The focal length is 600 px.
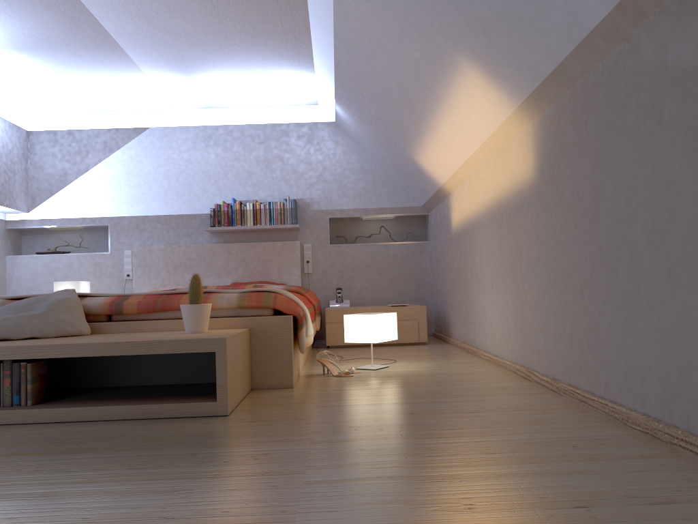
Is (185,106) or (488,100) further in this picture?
(185,106)

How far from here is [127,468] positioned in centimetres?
168

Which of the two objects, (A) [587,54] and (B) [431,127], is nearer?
(A) [587,54]

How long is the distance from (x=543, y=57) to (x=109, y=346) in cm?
204

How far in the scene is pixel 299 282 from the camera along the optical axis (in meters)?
5.96

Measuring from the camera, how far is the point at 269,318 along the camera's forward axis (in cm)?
303

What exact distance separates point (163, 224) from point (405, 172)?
2.48 m

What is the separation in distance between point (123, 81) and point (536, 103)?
3.93 meters

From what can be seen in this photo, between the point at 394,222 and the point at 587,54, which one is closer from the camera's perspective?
the point at 587,54

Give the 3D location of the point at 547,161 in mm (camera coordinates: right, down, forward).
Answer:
(880, -447, 2686)

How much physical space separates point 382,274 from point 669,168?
443 cm

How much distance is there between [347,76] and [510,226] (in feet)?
6.52

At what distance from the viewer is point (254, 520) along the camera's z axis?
1256mm

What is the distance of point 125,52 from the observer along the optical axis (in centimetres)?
469

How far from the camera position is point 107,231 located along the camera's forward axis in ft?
20.8

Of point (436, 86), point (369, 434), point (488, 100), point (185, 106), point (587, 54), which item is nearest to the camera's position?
point (369, 434)

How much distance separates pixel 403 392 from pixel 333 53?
8.90ft

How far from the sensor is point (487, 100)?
10.0 ft

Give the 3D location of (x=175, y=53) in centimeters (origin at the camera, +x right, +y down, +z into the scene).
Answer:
(-136, -163, 474)

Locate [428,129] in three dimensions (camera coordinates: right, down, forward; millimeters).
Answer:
(539, -900, 4102)

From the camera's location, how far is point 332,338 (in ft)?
16.7

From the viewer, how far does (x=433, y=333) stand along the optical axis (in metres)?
5.94

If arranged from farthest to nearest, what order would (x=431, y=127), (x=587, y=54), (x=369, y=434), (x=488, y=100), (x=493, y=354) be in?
(x=431, y=127) → (x=493, y=354) → (x=488, y=100) → (x=587, y=54) → (x=369, y=434)
